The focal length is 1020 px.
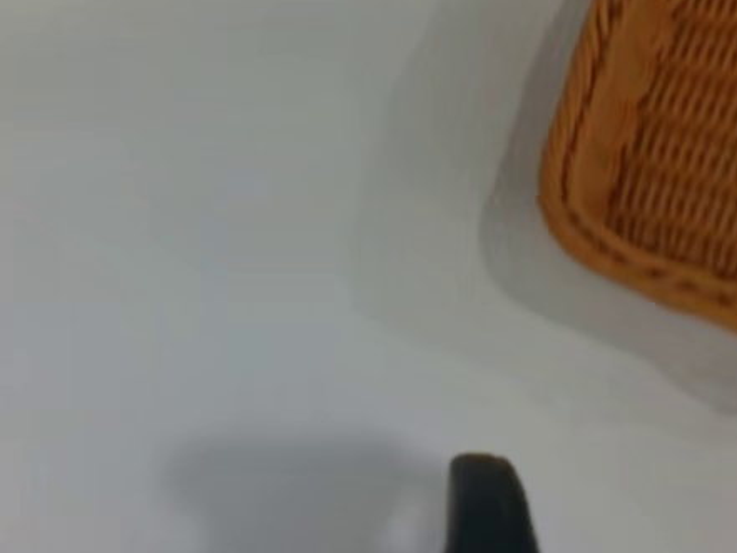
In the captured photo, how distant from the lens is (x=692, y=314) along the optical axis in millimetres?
360

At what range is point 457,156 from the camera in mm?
464

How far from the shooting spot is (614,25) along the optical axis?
1.227 feet

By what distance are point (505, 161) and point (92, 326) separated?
19.8 centimetres

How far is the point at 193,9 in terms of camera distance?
47.7cm

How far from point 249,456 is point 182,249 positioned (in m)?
0.097

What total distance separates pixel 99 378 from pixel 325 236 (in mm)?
116

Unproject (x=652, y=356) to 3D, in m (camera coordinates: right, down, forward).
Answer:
(0.123, 0.035, 0.447)

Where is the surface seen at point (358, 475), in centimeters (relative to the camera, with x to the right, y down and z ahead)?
(-0.4, 8.5, 43.5)

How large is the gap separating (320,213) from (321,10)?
9.7 centimetres

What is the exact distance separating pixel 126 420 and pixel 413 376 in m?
0.125

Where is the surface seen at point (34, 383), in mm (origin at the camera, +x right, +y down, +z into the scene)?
(-145, 46, 441)

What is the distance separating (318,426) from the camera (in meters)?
0.439

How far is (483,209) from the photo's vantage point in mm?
459

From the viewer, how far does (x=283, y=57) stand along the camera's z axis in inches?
18.59

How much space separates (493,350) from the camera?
447mm

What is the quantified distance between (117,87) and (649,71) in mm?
236

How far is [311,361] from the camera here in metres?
0.445
